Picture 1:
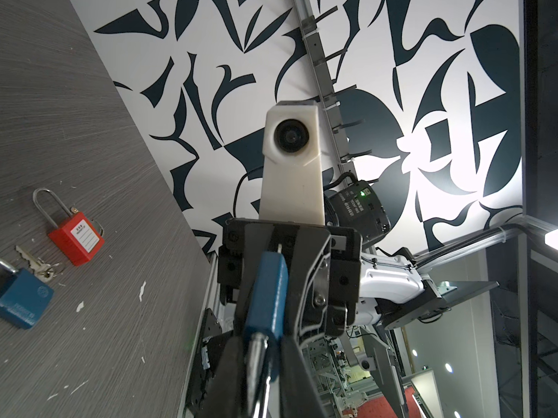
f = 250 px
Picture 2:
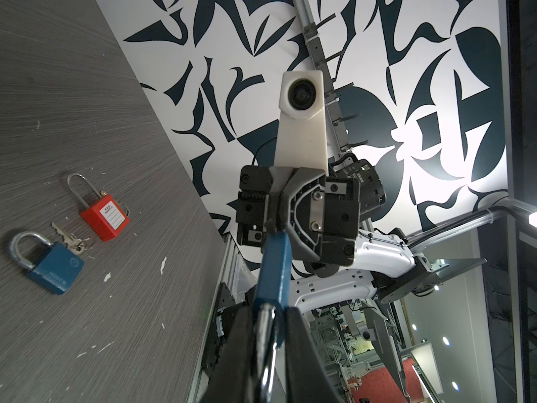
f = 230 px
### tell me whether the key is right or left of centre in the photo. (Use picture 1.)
Left

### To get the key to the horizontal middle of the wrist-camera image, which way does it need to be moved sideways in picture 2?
Right

